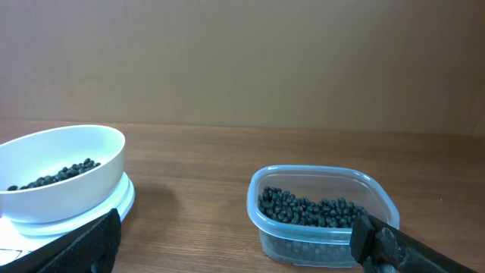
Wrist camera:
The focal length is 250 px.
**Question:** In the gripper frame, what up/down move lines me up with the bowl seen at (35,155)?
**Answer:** Down: 101 mm.

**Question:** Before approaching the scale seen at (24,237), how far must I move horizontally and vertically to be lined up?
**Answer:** Left: 254 mm; down: 156 mm.

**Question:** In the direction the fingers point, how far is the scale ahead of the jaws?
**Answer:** 137 mm.

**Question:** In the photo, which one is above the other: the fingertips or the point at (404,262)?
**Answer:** The fingertips.

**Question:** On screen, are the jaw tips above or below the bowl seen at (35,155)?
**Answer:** Below.

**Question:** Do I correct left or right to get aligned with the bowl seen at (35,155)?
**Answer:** Left.

